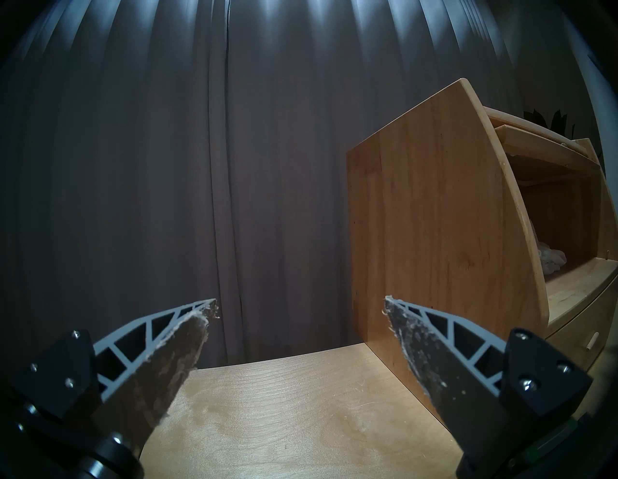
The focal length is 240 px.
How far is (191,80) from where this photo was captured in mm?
834

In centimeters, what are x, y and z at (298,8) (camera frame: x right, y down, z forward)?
(-3.5, -111.3, 95.2)

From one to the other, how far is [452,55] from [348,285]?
1418mm

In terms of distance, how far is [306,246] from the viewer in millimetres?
1003

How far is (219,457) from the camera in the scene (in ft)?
0.721

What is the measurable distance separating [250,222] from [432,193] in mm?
782

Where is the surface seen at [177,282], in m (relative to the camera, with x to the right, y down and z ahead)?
(-0.500, 0.173, 0.884)

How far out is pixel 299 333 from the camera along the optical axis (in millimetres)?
1015

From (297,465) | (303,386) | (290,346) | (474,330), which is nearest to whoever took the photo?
(474,330)

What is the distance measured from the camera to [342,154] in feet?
3.391

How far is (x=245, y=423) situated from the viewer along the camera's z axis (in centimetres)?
27.3

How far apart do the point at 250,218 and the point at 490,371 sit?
3.079 ft

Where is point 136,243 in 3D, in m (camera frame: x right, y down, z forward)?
(-0.648, 0.020, 0.841)

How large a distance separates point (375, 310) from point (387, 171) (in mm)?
235

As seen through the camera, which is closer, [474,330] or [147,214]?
[474,330]

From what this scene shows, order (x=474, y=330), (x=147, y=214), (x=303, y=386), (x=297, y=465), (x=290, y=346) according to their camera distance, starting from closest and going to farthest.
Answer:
(x=474, y=330), (x=297, y=465), (x=303, y=386), (x=147, y=214), (x=290, y=346)

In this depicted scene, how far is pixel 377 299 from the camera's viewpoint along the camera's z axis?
0.397 m

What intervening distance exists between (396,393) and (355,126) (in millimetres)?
1029

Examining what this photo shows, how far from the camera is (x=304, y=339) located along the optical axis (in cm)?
102.1

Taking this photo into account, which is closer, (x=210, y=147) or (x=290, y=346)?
(x=210, y=147)

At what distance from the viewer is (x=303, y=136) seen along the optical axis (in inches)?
38.92

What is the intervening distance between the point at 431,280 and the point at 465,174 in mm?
125

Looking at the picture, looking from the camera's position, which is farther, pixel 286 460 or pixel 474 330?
pixel 286 460
